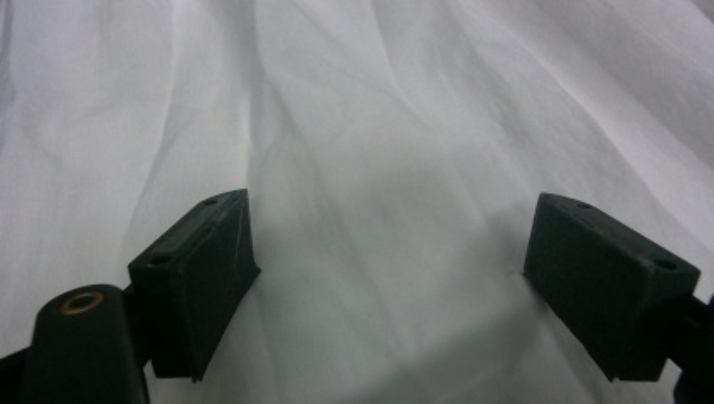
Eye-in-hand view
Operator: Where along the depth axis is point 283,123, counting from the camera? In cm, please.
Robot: Looks like 15.3 cm.
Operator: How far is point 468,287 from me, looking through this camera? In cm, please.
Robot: Depth: 10.4 cm.
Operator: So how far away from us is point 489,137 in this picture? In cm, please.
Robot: Depth: 15.2 cm.
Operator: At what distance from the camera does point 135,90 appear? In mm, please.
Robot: The camera is 168 mm from point 135,90.
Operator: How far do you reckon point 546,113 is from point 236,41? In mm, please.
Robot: About 145 mm.
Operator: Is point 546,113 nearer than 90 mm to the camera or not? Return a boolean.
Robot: False
